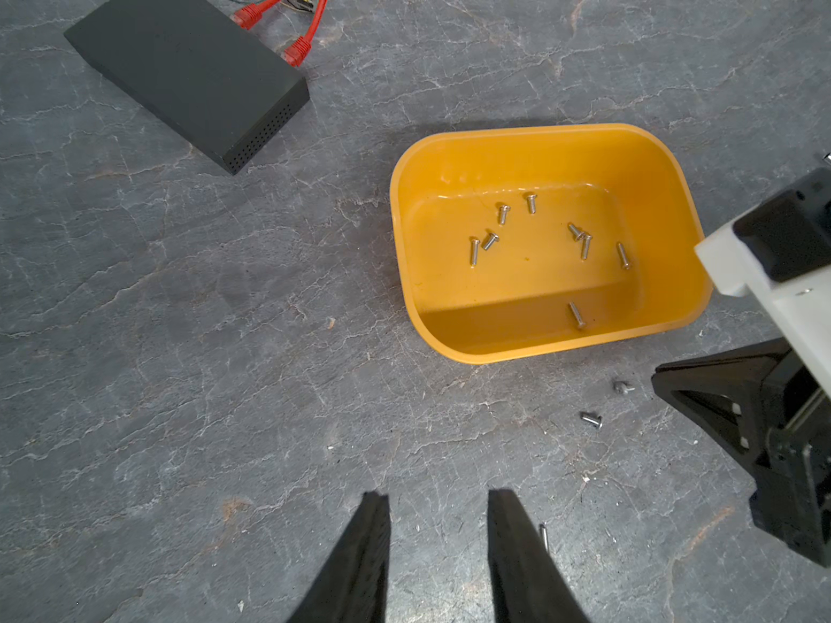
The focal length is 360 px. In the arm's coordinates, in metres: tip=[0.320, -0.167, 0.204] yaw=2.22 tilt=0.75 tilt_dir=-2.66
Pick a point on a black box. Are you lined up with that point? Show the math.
Black box: pixel (194, 68)
Going straight down, the gripper lands at: (393, 450)
Gap right in the picture ≈ -0.172 m
Gap up in the picture ≈ 0.281 m
Picture right, in the arm's axes = (cos(yaw), sin(yaw)) = (cos(2.22), sin(2.22)) = (-0.605, 0.797)
Picture up, in the arm's axes = (-sin(yaw), cos(yaw)) = (-0.797, -0.605)
Move = gap right × picture right + gap up × picture up = -0.172 × (-0.605, 0.797) + 0.281 × (-0.797, -0.605) = (-0.120, -0.307) m
Goal = tip + move = (0.320, -0.167) + (-0.120, -0.307) = (0.200, -0.474) m
Length of the move = √((-0.120)² + (-0.307)²) = 0.330 m
Lined up (within 0.02 m)? 0.330 ≥ 0.02, so no
